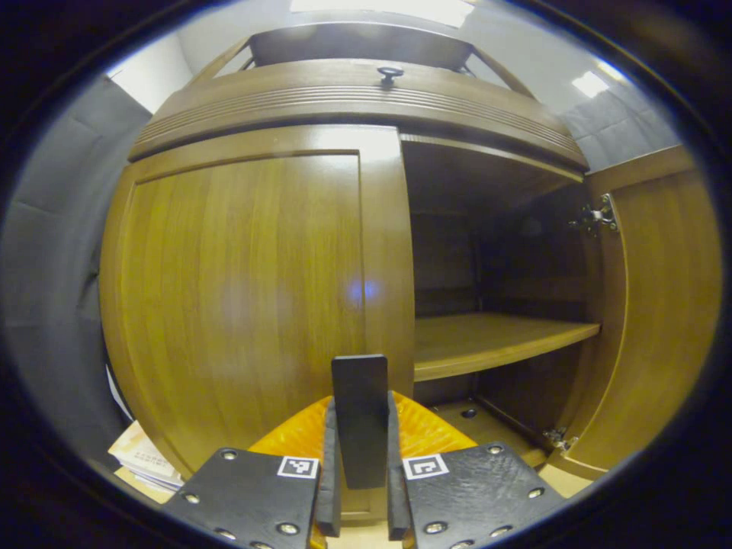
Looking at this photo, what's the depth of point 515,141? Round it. Looks like 16 centimeters.
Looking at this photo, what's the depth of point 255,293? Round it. Looks like 12 centimeters.
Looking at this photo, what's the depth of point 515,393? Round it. Looks like 39 centimeters.
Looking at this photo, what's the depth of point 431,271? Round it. Looks like 51 centimeters.
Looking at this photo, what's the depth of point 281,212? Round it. Looks like 13 centimeters.
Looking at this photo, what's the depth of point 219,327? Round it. Looks like 12 centimeters.
